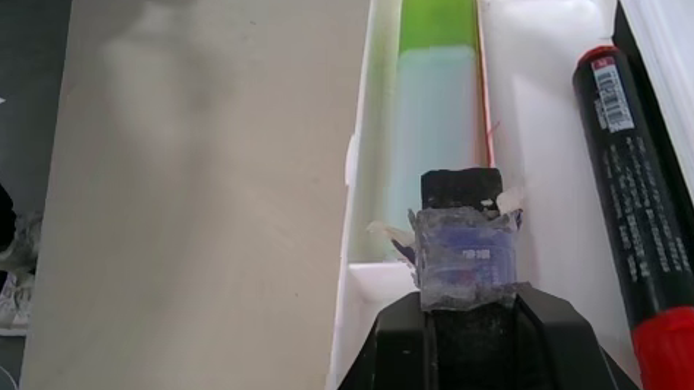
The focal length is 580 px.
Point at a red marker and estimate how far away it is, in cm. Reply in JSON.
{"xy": [687, 377], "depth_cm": 12.3}
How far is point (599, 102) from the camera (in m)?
0.17
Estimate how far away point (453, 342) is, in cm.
8.6
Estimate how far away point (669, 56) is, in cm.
15.9
